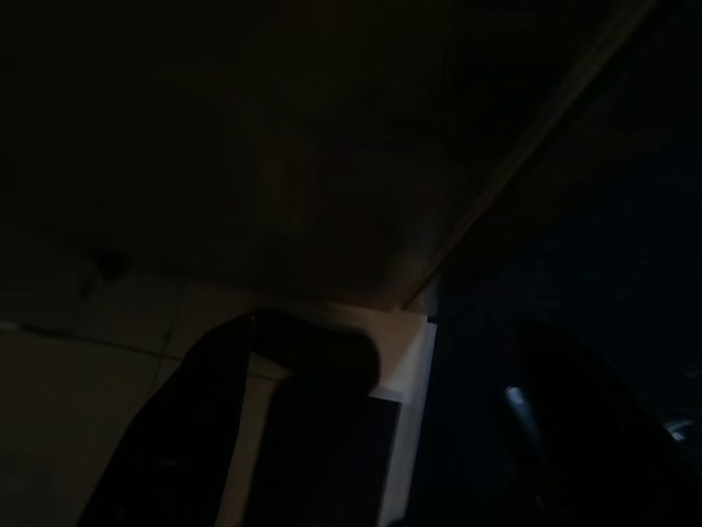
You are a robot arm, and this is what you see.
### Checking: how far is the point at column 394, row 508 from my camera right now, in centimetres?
roughly 51.6 centimetres

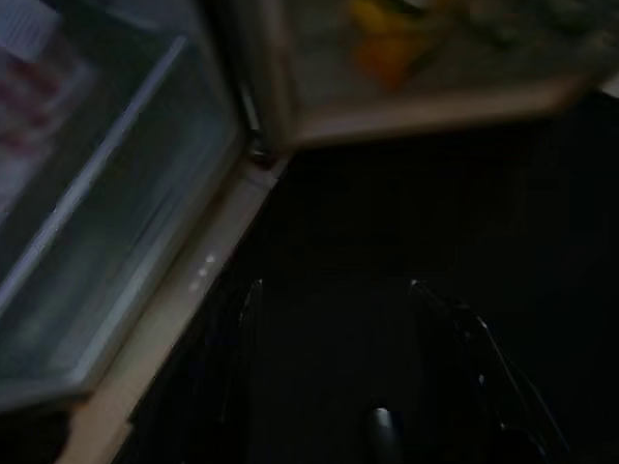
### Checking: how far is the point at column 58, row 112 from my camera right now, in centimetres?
roughly 38.3 centimetres

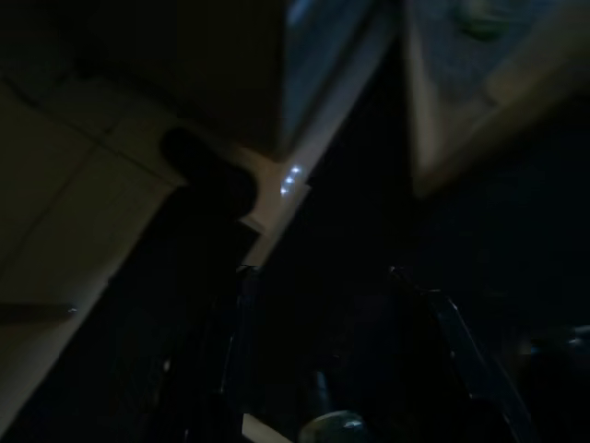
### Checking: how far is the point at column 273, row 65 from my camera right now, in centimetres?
roughly 37.0 centimetres

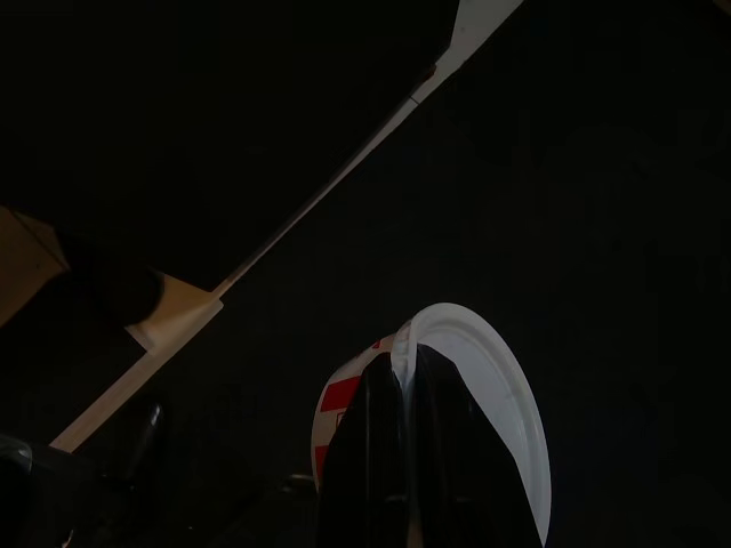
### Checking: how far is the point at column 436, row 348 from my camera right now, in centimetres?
roughly 14.9 centimetres

